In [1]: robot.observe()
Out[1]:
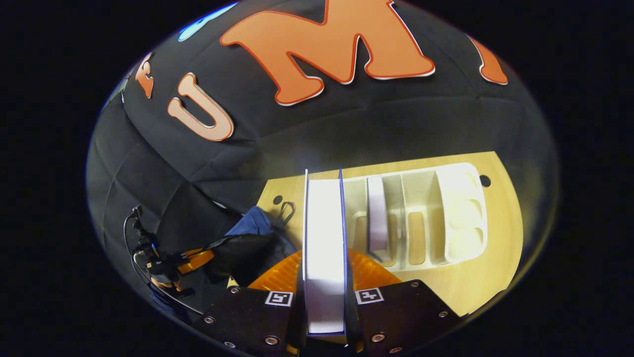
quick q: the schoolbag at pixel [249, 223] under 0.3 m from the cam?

Nope.

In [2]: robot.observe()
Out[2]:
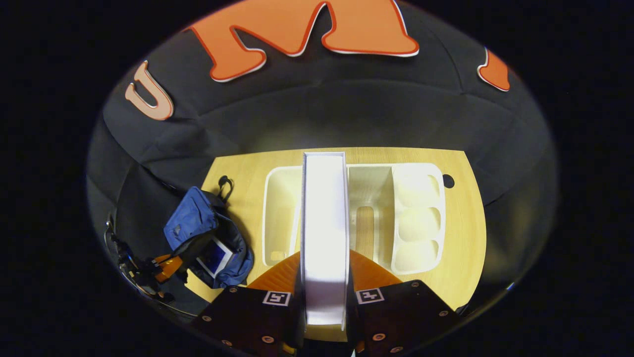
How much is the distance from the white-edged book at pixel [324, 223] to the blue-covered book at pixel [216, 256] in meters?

Approx. 0.486 m.

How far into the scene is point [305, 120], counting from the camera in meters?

Approx. 0.355 m.

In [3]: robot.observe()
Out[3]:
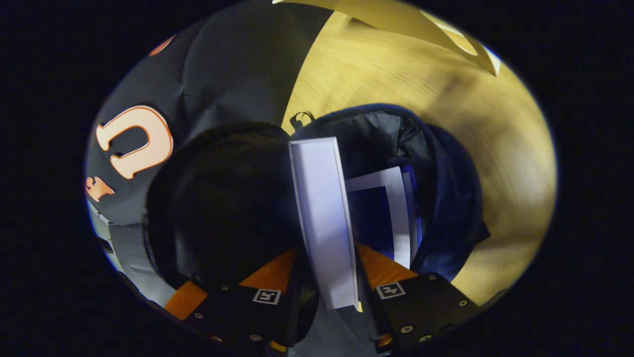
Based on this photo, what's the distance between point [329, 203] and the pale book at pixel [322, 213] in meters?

Approx. 0.009 m.

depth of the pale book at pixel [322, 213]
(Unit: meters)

Approx. 0.096 m.

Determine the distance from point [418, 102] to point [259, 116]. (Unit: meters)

Approx. 0.451 m.

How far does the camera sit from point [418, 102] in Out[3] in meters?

Approx. 0.139 m.

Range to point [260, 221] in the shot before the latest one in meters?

Approx. 0.466 m.

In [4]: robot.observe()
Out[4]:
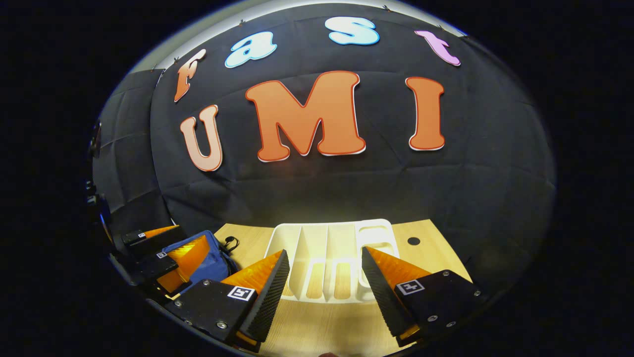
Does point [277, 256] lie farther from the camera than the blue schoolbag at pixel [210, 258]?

Nope.

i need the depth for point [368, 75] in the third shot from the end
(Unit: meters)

Approx. 0.200 m.

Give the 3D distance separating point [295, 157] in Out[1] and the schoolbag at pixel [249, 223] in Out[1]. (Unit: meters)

Approx. 0.335 m.

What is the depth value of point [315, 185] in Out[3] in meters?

Approx. 0.095 m.

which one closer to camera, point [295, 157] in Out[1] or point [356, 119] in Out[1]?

Point [356, 119] in Out[1].

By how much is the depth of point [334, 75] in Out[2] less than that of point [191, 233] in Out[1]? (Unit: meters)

0.435 m.

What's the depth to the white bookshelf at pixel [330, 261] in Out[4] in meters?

Approx. 0.489 m.

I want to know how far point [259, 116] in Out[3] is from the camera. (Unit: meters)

Approx. 0.440 m.

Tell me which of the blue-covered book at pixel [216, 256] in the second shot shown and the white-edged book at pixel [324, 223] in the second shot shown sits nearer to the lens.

The white-edged book.

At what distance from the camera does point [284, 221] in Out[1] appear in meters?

Approx. 0.622 m.

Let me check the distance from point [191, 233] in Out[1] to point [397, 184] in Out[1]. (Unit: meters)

Approx. 1.014 m.

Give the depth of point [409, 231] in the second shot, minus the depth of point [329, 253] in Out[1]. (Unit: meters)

0.141 m.

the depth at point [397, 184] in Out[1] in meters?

Approx. 0.353 m.

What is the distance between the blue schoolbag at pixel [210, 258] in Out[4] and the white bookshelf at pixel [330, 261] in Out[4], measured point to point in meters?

Approx. 0.444 m.

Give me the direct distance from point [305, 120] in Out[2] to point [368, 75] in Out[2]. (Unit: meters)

Approx. 0.196 m.

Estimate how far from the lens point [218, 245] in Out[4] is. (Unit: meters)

Approx. 0.470 m.

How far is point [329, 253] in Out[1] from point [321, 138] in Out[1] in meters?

Approx. 0.412 m.

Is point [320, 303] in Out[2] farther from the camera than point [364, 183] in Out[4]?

Nope.

